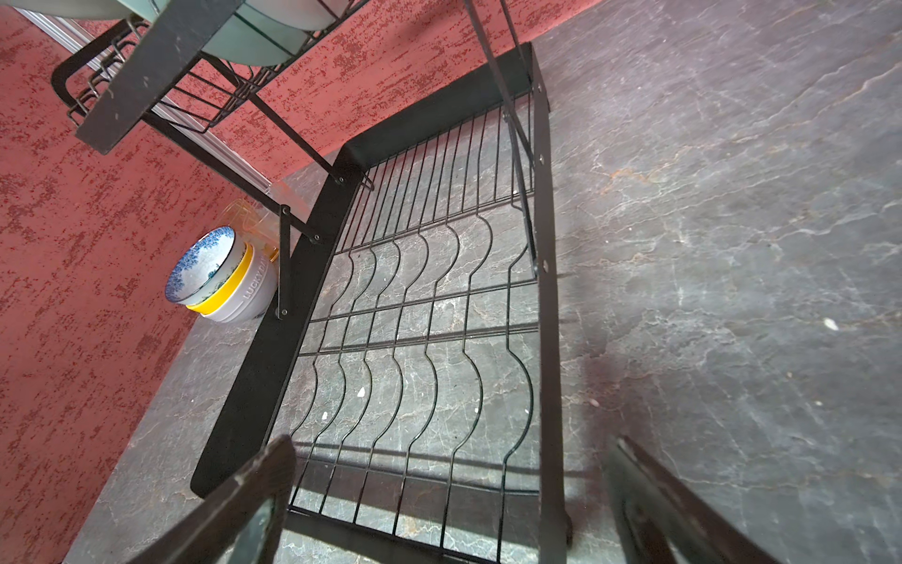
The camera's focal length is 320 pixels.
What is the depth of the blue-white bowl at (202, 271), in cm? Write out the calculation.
Physical size ~ 11.8 cm
Edges: (171, 301), (237, 235)
Size in the image = sqrt((237 - 171)**2 + (301 - 235)**2) = 93 px
Distance from the camera = focal length * physical size / size in the image = 320 * 11.8 / 93 = 40.6 cm
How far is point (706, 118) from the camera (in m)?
0.25
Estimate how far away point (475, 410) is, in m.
0.24
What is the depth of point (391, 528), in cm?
22.7
